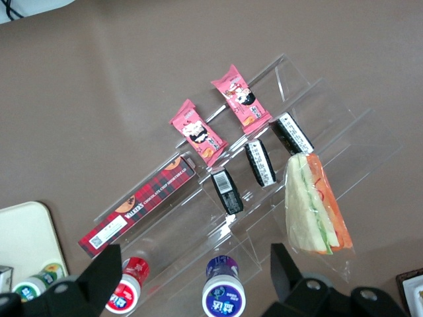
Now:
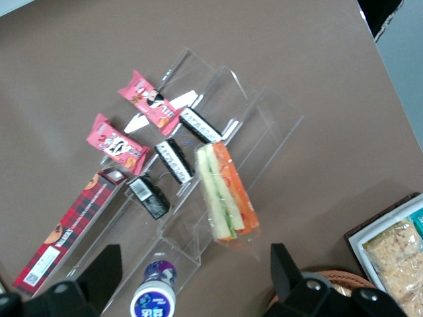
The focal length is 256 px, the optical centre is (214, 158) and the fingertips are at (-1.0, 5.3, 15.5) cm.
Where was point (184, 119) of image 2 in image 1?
[282, 124]
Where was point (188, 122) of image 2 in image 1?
[285, 127]
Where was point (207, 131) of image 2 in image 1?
[301, 140]
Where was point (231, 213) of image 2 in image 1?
[326, 227]
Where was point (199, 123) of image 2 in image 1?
[295, 130]
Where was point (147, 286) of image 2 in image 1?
[222, 279]
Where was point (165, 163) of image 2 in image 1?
[252, 162]
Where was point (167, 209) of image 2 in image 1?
[242, 207]
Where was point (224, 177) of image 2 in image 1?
[318, 190]
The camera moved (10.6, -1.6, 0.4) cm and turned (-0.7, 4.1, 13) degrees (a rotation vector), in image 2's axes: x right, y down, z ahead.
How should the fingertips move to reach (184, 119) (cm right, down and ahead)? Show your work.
Same point in image 1: (282, 124)
Lens distortion: small
Without the rotation = (282, 124) rotated by (0.7, -4.1, -13) degrees = (253, 109)
Parallax in x = 253 - 184 = 69 px
Pixels from centre = 253 - 214 = 39 px
Depth = (focal length * move right - pixels from centre * move ahead) / parallax = (256 * 10.6 - 39 * 0.4) / 69 = (2713.6 - 15.6) / 69 = 2698 / 69 = 39.1 cm
Right of the camera = (x - centre x) * depth / focal length = (184 - 214) * 39.1 / 256 = -4.6 cm
Down from the camera = (y - centre y) * depth / focal length = (119 - 158) * 39.1 / 256 = -6.0 cm
Offset = (right, down, depth) - fingertips = (-4.6, -6.0, 39.1) - (-1.0, 5.3, 15.5) = (-3.6, -11.3, 23.6) cm
Is that point where the fingertips would close? no
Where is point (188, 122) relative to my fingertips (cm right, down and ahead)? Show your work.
Same point in image 1: (285, 127)
Lens distortion: small
Without the rotation = (285, 127) rotated by (0.7, -4.1, -13) degrees = (257, 111)
Parallax in x = 257 - 188 = 69 px
Pixels from centre = 257 - 214 = 43 px
Depth = (focal length * move right - pixels from centre * move ahead) / parallax = (256 * 10.6 - 43 * 0.4) / 69 = (2713.6 - 17.2) / 69 = 2696.4 / 69 = 39.1 cm
Right of the camera = (x - centre x) * depth / focal length = (188 - 214) * 39.1 / 256 = -4.0 cm
Down from the camera = (y - centre y) * depth / focal length = (122 - 158) * 39.1 / 256 = -5.5 cm
Offset = (right, down, depth) - fingertips = (-4.0, -5.5, 39.1) - (-1.0, 5.3, 15.5) = (-3.0, -10.8, 23.6) cm
Is that point where the fingertips would close? no
